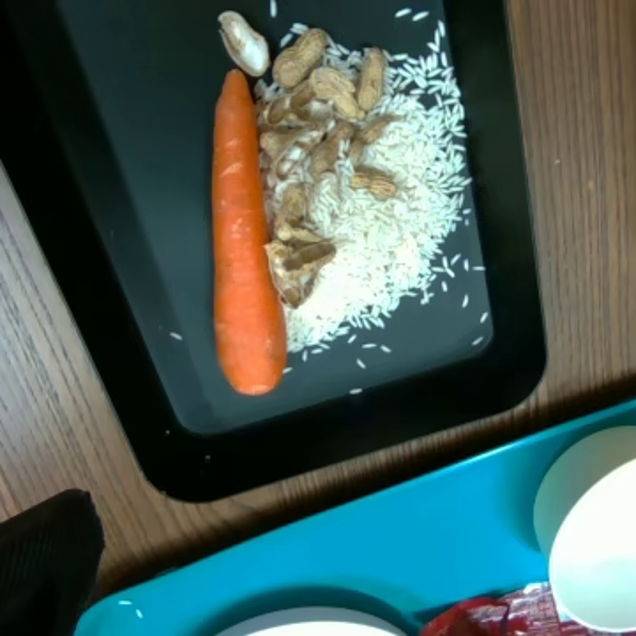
**If you stood in front of the camera looking at it, would the teal tray at pixel x=426, y=546 be on your left?**
yes

**If the teal tray at pixel x=426, y=546 is the target, which direction of camera turn would worsen the aim, right or left?**
left

